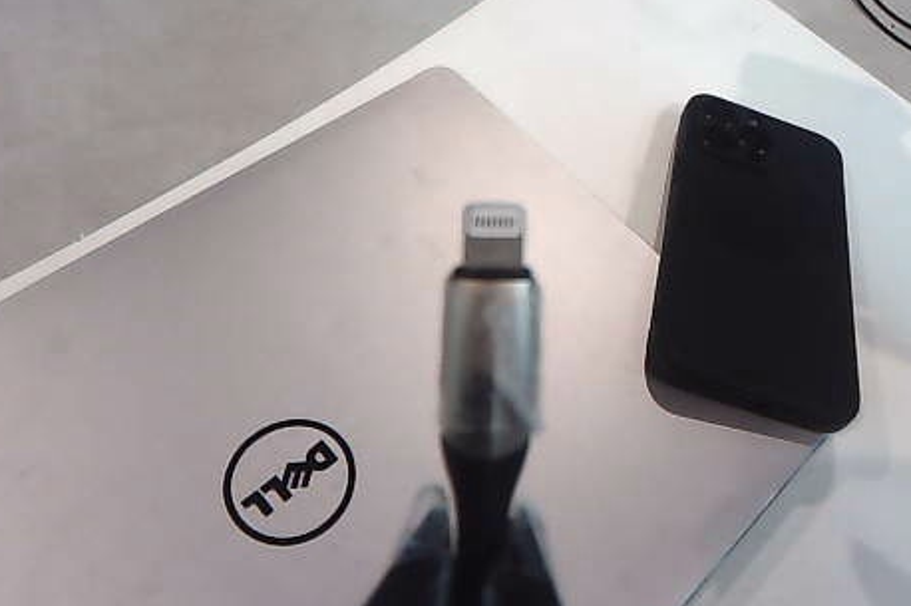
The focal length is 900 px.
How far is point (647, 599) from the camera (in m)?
0.286
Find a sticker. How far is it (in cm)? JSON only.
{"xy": [291, 475], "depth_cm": 28.9}
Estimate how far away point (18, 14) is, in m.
1.281
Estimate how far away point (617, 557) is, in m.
0.293
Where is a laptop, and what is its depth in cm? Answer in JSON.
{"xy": [176, 446], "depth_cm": 28.9}
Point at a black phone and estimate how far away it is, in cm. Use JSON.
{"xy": [754, 308], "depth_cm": 35.1}
